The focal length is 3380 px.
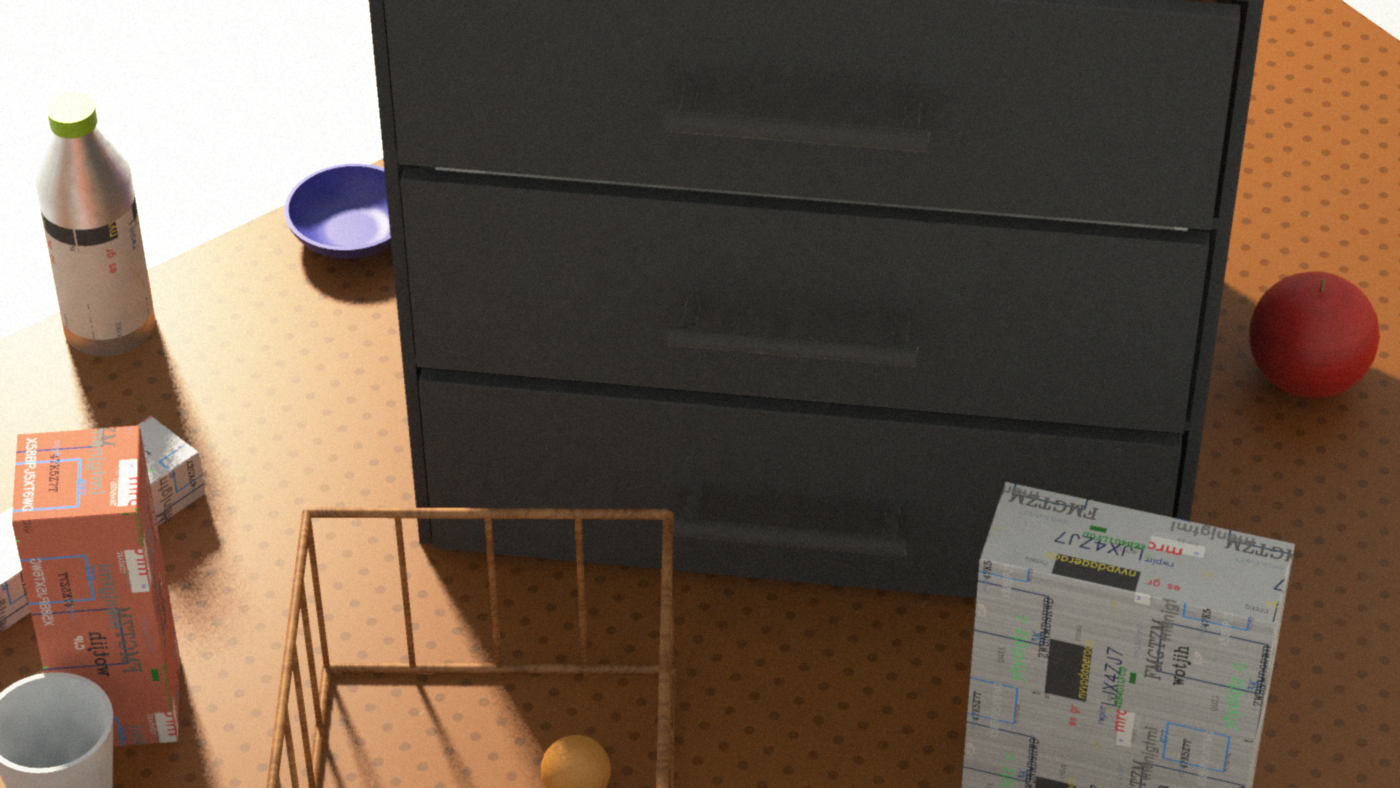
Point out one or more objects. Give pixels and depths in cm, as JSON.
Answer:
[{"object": "ball", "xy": [575, 764], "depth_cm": 190.5}, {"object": "box", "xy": [99, 573], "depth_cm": 185.9}]

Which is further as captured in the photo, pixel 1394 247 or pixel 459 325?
pixel 1394 247

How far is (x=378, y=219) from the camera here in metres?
2.281

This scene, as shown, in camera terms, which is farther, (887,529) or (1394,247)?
(1394,247)

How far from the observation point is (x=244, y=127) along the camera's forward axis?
3.693 m

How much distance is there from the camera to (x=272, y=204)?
360.4cm

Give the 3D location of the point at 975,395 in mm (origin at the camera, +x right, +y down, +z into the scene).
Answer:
(156, 1, 1910)

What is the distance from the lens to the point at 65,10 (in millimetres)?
3840

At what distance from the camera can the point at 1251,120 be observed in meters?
2.356

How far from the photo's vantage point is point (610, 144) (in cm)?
181.2

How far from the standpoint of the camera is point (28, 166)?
3.649 metres

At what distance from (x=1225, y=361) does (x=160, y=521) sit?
2.257 feet

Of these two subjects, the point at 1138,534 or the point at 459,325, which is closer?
the point at 1138,534

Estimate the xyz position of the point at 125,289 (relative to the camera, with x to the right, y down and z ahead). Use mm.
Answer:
(-368, -67, 2163)

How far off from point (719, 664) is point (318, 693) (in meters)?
0.239

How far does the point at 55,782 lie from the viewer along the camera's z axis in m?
1.856

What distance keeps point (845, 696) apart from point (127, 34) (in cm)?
204.7

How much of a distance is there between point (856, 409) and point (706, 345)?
0.124 metres
